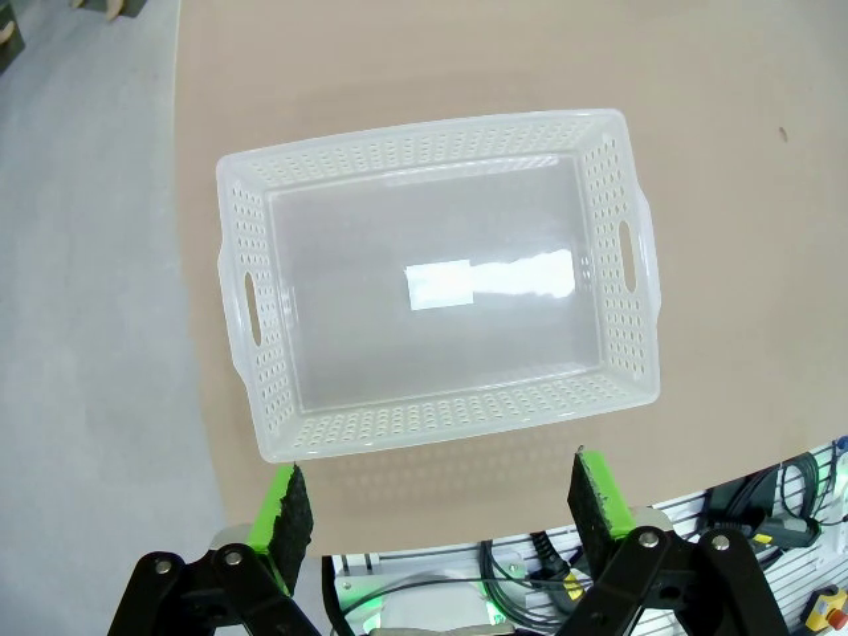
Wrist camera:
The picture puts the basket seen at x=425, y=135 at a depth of 314 mm.
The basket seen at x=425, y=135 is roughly 213 mm across.
